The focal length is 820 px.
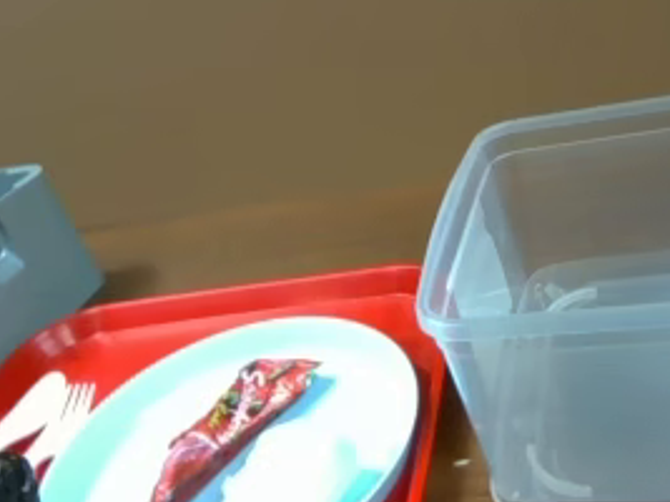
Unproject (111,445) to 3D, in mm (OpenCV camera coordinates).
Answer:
(-113, 99, 440)

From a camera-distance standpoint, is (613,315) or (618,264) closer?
(613,315)

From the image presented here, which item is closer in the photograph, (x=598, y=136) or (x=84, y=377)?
(x=598, y=136)

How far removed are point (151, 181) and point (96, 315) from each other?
18.0 centimetres

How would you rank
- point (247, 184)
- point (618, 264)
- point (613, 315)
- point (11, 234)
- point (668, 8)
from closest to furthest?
point (613, 315) → point (618, 264) → point (668, 8) → point (11, 234) → point (247, 184)

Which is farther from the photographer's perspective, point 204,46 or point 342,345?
point 204,46

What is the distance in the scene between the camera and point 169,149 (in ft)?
2.29

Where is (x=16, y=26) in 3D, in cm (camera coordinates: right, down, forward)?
(-25.6, -18.3, 67.9)

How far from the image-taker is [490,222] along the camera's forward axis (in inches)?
15.36

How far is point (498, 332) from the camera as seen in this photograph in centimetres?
27.0

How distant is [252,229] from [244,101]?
10.2 cm

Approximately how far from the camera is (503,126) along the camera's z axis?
1.354 ft

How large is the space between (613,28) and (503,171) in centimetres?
20.1

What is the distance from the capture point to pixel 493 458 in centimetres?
31.6

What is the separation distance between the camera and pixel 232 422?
0.42 m

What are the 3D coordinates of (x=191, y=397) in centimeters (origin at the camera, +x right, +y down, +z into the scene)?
(-7.6, 7.9, 46.2)

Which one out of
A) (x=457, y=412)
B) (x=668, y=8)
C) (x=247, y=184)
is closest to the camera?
(x=457, y=412)

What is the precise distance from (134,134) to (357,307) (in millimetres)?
300

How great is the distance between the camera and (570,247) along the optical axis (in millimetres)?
438

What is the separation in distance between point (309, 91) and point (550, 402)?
40.0cm

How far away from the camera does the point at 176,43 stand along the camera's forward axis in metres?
0.64

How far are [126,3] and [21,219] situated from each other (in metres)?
0.18

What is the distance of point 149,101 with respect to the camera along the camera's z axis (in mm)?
679
